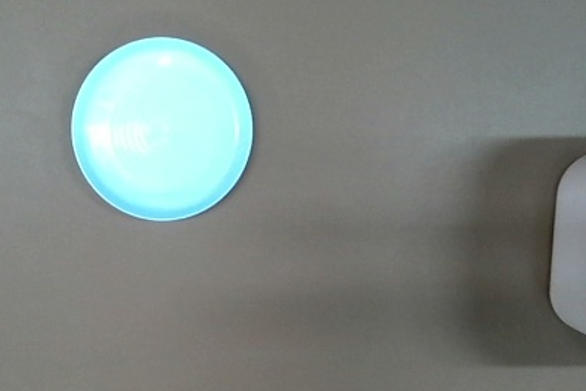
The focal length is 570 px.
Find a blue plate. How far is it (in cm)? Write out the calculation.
Position in the image: (161, 126)
Endpoints: (162, 39), (162, 220)
Apparent size = 220 - 39 = 181 px
Physical size ≈ 18.5 cm
Distance = focal length * physical size / apparent size = 570 * 18.5 / 181 = 58.3 cm
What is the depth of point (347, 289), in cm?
63.2
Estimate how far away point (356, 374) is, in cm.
64.4
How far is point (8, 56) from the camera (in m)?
0.589
